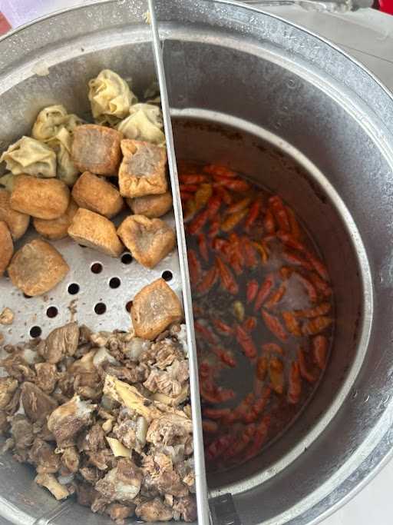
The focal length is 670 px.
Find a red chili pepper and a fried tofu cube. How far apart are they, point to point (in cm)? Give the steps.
Red chili pepper: at (294, 384), depth ≈ 57.5 cm
Fried tofu cube: at (155, 310), depth ≈ 49.0 cm
Difference across the image ≈ 13.4 cm
Depth difference = 57.5 − 49.0 = 8.5 cm
Total distance = √(difference across the image² + depth difference²) = √(13.4² + 8.5²) = 15.9 cm
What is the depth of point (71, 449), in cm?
45.9
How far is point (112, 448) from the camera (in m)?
0.45
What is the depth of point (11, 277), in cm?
51.0
